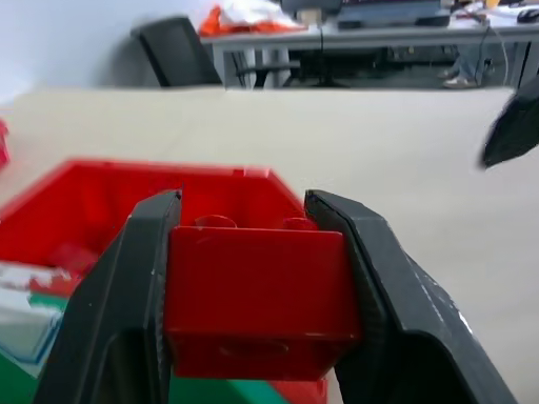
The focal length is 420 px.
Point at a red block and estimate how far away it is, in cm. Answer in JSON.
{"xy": [257, 297], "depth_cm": 6.9}
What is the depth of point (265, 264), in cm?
7.2
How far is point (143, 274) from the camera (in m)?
0.065
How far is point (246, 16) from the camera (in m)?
1.481
